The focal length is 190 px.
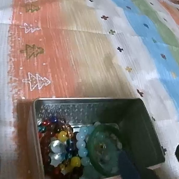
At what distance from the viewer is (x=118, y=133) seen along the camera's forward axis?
25.9cm

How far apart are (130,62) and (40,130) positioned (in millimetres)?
244

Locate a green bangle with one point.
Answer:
(105, 153)

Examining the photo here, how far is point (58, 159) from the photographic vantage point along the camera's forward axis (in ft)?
0.692

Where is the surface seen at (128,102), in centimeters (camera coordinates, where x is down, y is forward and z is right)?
(1.5, 23.1, 5.0)

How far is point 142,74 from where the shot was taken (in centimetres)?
37.2

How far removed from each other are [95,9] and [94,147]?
1.245 feet

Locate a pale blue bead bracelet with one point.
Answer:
(82, 146)

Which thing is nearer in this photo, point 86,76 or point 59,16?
point 86,76

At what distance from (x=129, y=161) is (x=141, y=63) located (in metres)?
0.326

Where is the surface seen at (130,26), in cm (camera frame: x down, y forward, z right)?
(-17.1, 47.4, 11.6)

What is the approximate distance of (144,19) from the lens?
54.8cm

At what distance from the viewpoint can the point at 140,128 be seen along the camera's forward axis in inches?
9.11

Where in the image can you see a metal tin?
[142, 128]

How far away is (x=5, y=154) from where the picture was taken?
188 millimetres

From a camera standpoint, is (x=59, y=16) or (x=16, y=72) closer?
(x=16, y=72)

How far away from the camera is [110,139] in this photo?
0.253 m

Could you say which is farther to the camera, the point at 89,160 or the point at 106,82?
the point at 106,82

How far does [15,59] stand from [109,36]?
22.4 cm

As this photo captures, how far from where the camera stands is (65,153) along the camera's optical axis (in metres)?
0.216
